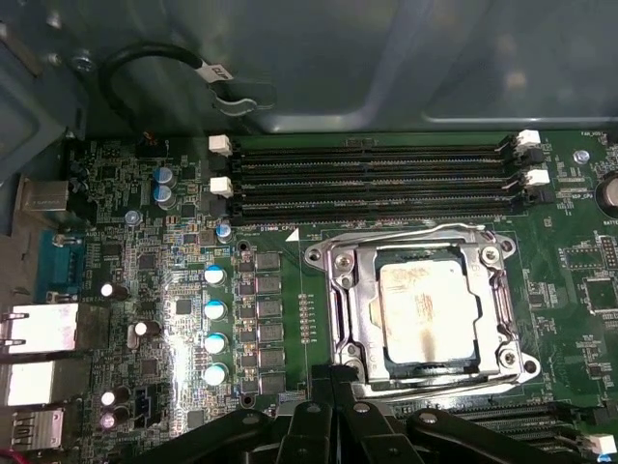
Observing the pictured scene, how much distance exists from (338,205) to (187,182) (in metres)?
0.073

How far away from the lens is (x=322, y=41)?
5.47 inches

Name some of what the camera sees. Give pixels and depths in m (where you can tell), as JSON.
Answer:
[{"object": "cpu cover", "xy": [350, 291], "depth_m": 0.169}, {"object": "thin metal locking lever", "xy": [406, 235], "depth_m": 0.182}, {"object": "black cable", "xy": [147, 50]}]

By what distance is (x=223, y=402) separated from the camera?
0.522 ft

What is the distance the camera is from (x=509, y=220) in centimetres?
19.0

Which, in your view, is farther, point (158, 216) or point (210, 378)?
point (158, 216)

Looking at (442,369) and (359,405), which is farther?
(442,369)

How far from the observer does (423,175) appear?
0.622ft

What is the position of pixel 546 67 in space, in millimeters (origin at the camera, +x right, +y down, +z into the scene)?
(99, -70, 157)

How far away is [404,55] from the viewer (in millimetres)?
146

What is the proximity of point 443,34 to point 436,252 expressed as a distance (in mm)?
92

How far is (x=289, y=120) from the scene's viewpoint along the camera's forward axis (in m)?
0.189

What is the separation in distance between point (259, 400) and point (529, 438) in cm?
11.7

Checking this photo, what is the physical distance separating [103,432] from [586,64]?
0.814 ft

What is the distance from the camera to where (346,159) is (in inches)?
7.44

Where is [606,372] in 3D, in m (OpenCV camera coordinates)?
(0.139, 0.063, 0.175)

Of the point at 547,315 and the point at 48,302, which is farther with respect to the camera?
the point at 547,315

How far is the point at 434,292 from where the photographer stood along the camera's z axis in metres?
0.170
